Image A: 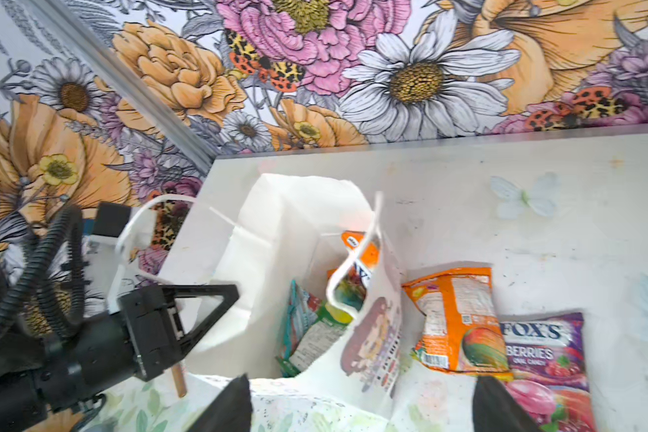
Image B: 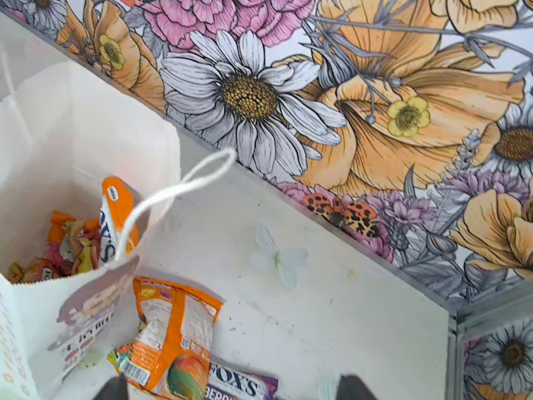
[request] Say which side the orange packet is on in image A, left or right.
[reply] right
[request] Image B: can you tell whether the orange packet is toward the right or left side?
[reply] left
